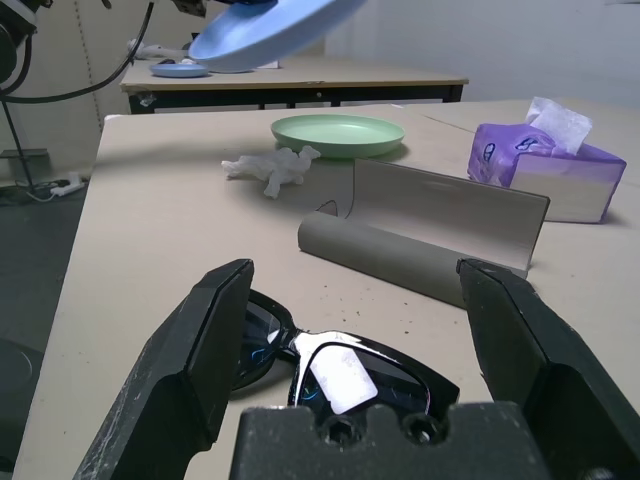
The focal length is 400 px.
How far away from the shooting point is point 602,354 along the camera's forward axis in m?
0.21

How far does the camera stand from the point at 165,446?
7.5cm

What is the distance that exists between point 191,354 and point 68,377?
0.441ft

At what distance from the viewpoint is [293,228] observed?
0.33 meters

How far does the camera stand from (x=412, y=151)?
556 millimetres

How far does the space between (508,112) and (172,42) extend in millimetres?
2055

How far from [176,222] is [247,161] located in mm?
129

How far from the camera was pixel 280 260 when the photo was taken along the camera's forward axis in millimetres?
280

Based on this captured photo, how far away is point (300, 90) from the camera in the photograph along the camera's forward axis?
1254 mm

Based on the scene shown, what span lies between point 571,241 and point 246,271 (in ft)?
1.03

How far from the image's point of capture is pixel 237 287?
11.0cm

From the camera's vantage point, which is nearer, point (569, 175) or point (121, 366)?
point (121, 366)

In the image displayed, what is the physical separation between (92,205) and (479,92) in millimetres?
2033

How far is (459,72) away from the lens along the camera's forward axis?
2039mm

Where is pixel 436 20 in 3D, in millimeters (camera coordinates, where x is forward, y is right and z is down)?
(2106, 650, -1166)

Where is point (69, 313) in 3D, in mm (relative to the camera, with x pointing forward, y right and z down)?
(214, -135, 42)

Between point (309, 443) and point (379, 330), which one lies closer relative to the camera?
point (309, 443)

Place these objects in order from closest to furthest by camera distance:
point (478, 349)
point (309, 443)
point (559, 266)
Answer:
point (309, 443) < point (478, 349) < point (559, 266)

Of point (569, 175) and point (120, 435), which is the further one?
point (569, 175)

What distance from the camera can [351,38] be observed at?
2816 millimetres

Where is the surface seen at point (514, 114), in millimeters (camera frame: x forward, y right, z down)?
(868, 440, -272)

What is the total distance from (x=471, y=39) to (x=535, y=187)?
1.93m

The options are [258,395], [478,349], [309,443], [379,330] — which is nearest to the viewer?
[309,443]
